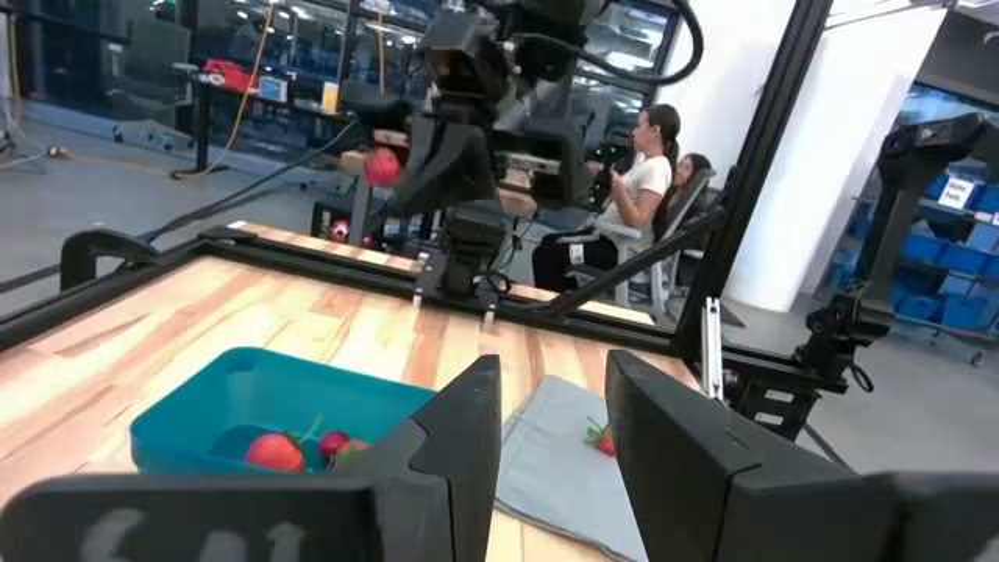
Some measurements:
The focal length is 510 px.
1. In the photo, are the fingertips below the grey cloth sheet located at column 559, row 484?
No
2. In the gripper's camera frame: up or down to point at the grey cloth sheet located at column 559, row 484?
Down
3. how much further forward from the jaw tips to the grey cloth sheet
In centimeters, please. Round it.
25 cm
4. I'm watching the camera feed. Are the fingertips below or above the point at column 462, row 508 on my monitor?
Above
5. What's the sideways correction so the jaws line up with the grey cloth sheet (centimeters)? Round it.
Right: 4 cm
